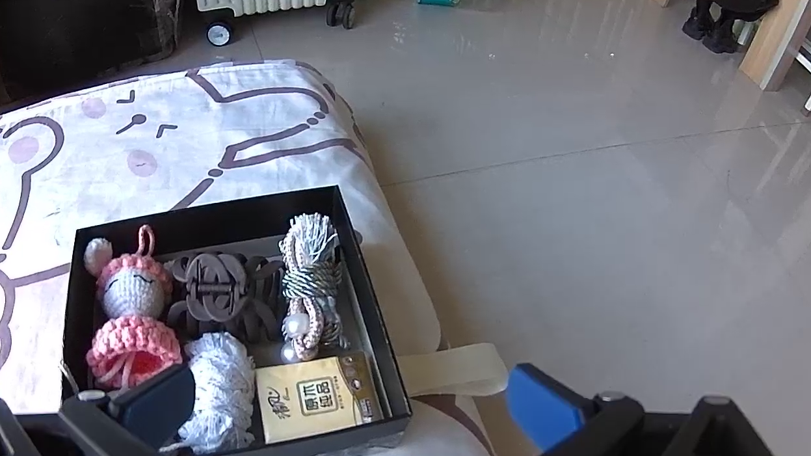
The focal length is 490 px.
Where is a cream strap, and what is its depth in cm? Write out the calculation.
Pixel: (452, 366)
Opposite edges: (450, 349), (458, 396)
Size in the image = sqrt((458 - 450)^2 + (396 - 349)^2) = 48 px
Actual size: about 3.5 cm
Distance = focal length * actual size / size in the image = 490 * 3.5 / 48 = 35.7 cm
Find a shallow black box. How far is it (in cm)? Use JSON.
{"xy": [374, 317], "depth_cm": 29.0}
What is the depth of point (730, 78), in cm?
107.5
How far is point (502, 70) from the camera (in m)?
0.907
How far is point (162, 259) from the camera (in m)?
0.348
